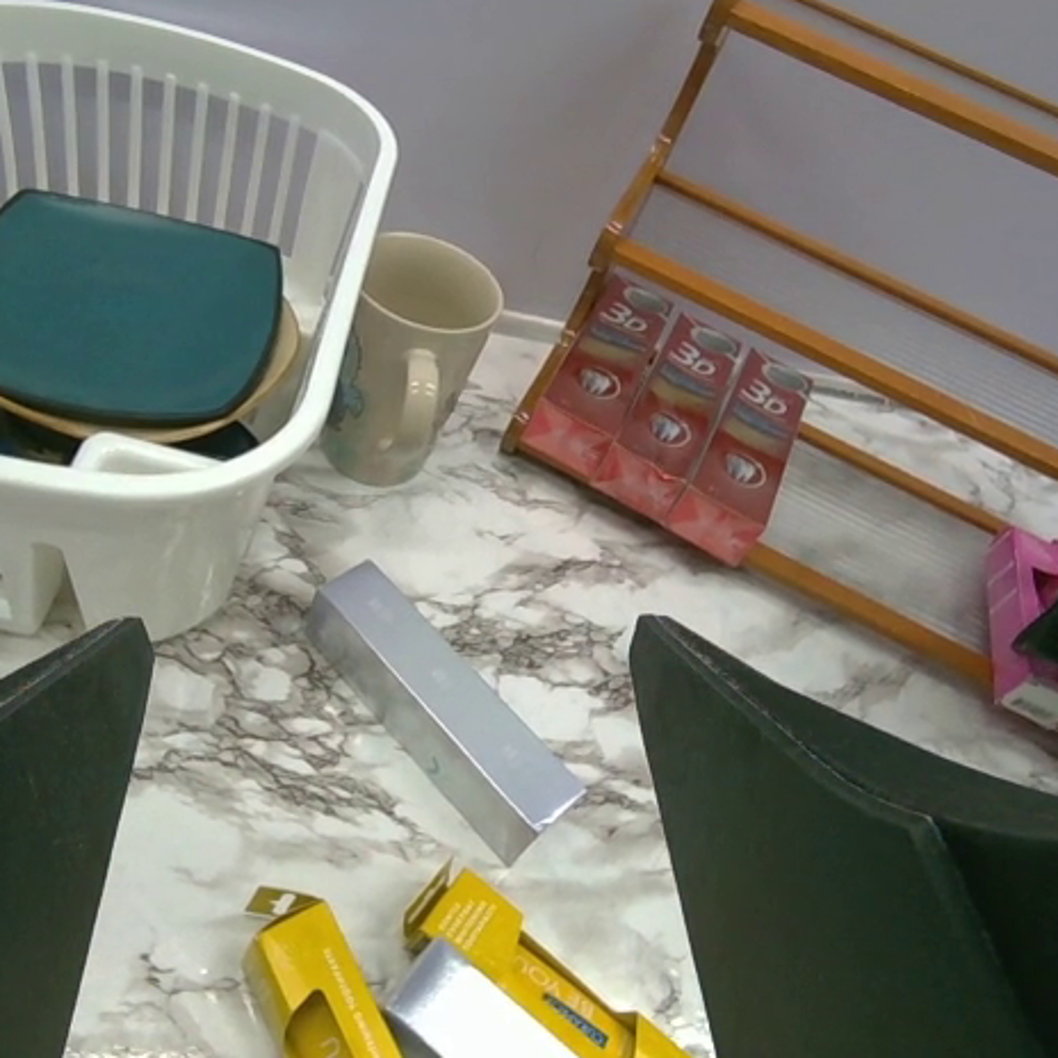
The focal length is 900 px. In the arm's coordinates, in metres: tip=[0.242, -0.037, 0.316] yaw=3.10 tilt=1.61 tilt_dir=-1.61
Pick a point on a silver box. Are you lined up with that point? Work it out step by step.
Silver box: at (434, 705)
Spot straight below the gripper: (226, 1045)
Gap right in the picture ≈ 0.079 m
Gap up in the picture ≈ 0.146 m
Picture right, in the arm's axes = (cos(yaw), sin(yaw)) = (cos(3.10), sin(3.10)) = (-0.999, 0.042)
Picture up, in the arm's axes = (-sin(yaw), cos(yaw)) = (-0.042, -0.999)
Move = gap right × picture right + gap up × picture up = 0.079 × (-0.999, 0.042) + 0.146 × (-0.042, -0.999) = (-0.085, -0.143) m
Target = tip + move = (0.242, -0.037) + (-0.085, -0.143) = (0.157, -0.180) m
Distance to move = √((-0.085)² + (-0.143)²) = 0.166 m
Lined up (within 0.02 m)? 0.166 ≥ 0.02, so no
